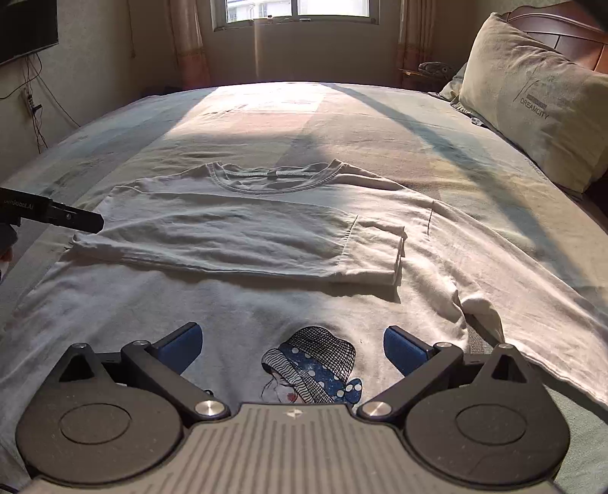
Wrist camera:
Q: What's the camera depth reading for the spot at x=83, y=316? No need to be exact.
A: 8 in.
Q: Roughly how much farther back than the spot at x=122, y=162 is the spot at x=95, y=98? No need to be exact.
A: 40 in.
Q: Is the camera more than 5 in away from the spot at x=484, y=258?
A: Yes.
Q: how far away is the spot at x=353, y=167 from the camera in this shot
No need to be exact.
A: 15 in.
